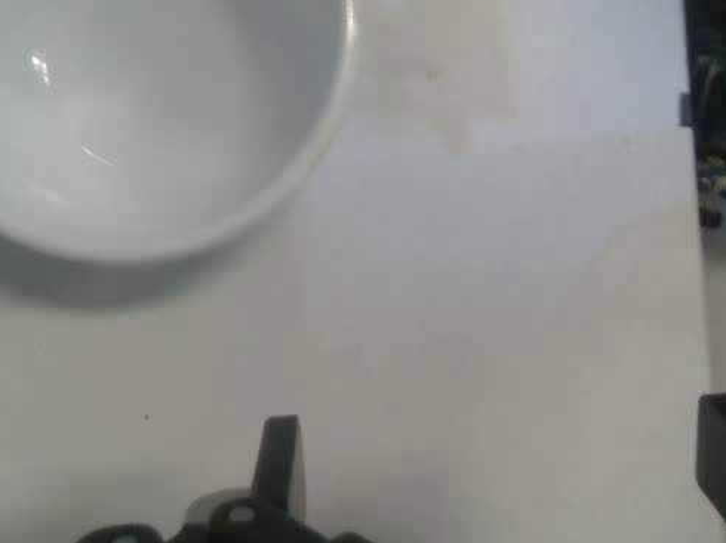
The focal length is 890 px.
What is the distance between the camera and the bowl at (108, 76)? Answer: 33.6 cm
How far into the scene is pixel (62, 509), counting from the camera? Answer: 34.4 cm
Say the depth of pixel (381, 406). Answer: 35.4 cm
Checking: how far is the bowl at (108, 76) from pixel (560, 272)? Answer: 19.0 cm
